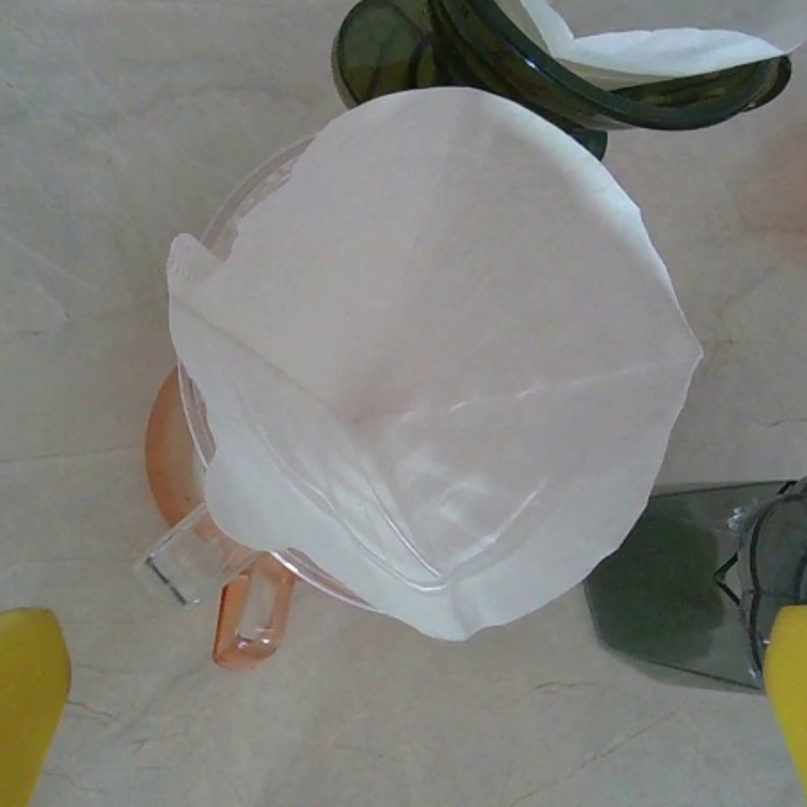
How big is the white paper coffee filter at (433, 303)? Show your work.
True size ≈ 10.5 cm
Opposite edges: (411, 625), (449, 88)
Size in pixels = √((449 − 411)² + (625 − 88)²) = 538 px
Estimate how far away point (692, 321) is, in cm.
39.5
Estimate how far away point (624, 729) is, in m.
0.323
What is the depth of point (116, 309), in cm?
28.2
